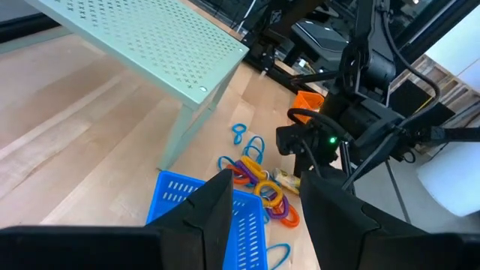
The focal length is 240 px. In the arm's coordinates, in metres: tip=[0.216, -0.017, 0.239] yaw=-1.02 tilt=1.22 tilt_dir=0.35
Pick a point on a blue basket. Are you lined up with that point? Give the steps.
Blue basket: pixel (245, 253)
Spot straight below the gripper: below the picture
Gap right in the picture ≈ 0.124 m
Gap up in the picture ≈ 0.073 m
Picture right, in the arm's axes = (cos(yaw), sin(yaw)) = (cos(-1.02), sin(-1.02)) = (0.523, -0.852)
Picture up, in the arm's axes = (-sin(yaw), cos(yaw)) = (0.852, 0.523)
Move = gap right · picture right + gap up · picture up = 0.124 · (0.523, -0.852) + 0.073 · (0.852, 0.523) = (0.127, -0.067) m
New position = tip + move = (0.216, -0.017) + (0.127, -0.067) = (0.343, -0.084) m
Length of the move = √(0.127² + (-0.067)²) = 0.144 m
Lined up (within 0.02 m)? 0.144 ≥ 0.02, so no
